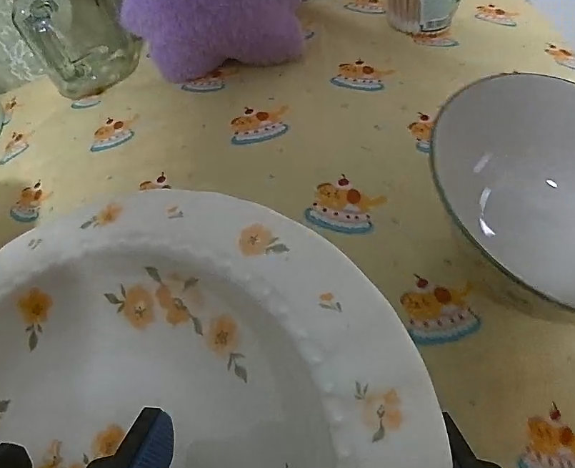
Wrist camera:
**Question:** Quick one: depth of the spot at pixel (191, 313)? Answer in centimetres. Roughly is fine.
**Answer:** 14 cm.

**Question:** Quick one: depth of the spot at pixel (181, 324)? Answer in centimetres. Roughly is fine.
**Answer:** 14 cm.

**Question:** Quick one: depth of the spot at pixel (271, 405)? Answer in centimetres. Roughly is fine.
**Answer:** 12 cm.

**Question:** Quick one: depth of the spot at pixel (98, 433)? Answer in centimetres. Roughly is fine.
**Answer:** 14 cm.

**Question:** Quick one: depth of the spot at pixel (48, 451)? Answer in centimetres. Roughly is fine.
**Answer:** 14 cm.

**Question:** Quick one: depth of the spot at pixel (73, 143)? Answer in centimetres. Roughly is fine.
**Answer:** 32 cm.

